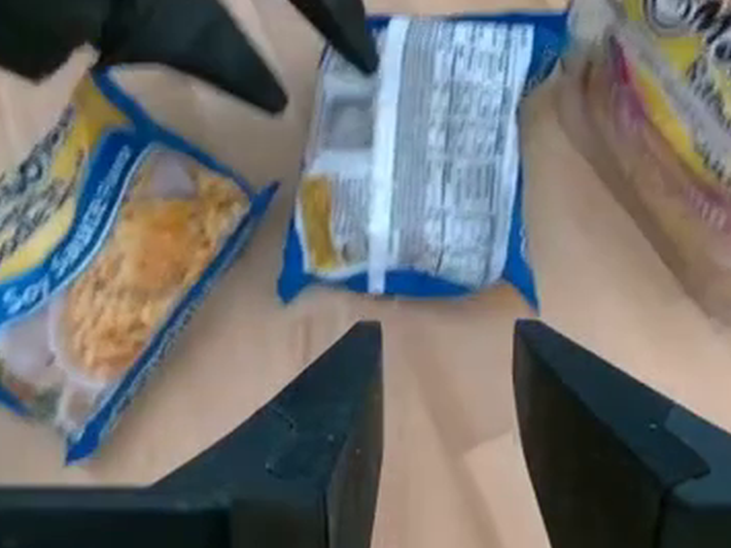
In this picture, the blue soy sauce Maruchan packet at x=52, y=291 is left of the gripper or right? For alignment with the blue soy sauce Maruchan packet at x=52, y=291, the direction of travel is left.
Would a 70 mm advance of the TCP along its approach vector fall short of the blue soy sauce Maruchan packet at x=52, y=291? Yes
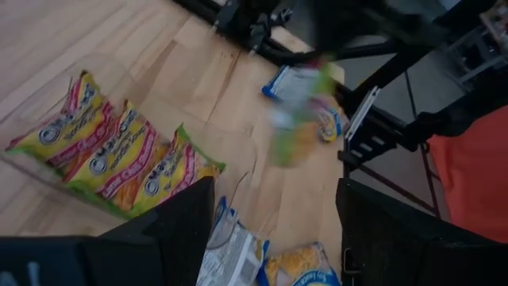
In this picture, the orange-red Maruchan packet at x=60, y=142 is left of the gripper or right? For alignment with the orange-red Maruchan packet at x=60, y=142, the direction of travel is left.
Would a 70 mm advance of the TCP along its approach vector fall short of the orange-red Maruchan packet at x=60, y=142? Yes
